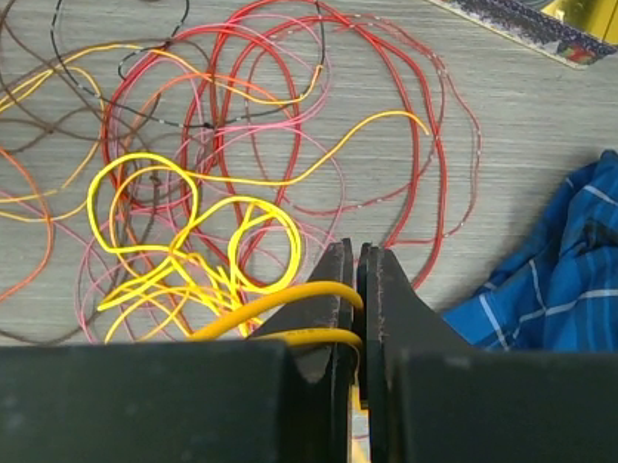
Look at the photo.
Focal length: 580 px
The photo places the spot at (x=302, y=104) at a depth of sixteen inches.
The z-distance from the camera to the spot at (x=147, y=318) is sixteen inches.
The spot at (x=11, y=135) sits sixteen inches from the camera.
